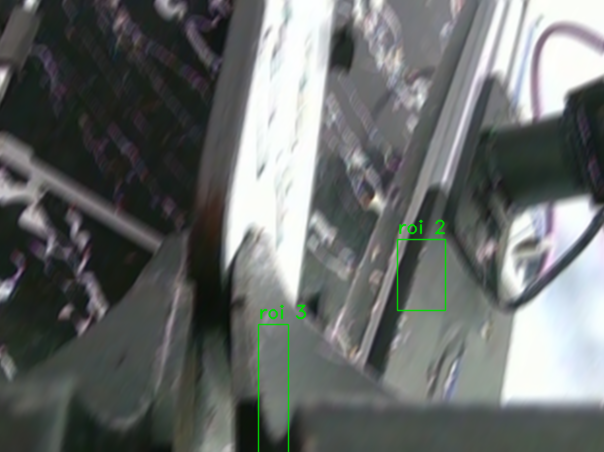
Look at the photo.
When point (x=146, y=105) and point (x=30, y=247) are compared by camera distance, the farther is point (x=146, y=105).
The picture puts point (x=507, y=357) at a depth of 55.2 cm.
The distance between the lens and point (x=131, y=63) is 30.3 cm.
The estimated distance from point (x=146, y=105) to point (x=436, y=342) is 24.6 cm.
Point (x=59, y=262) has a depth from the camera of 25.6 cm.
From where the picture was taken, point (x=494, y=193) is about 56.1 cm away.
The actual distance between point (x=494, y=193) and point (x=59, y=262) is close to 37.8 cm.
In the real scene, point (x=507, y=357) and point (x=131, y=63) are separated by 36.3 cm, point to point.
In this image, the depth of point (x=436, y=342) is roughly 46.8 cm.
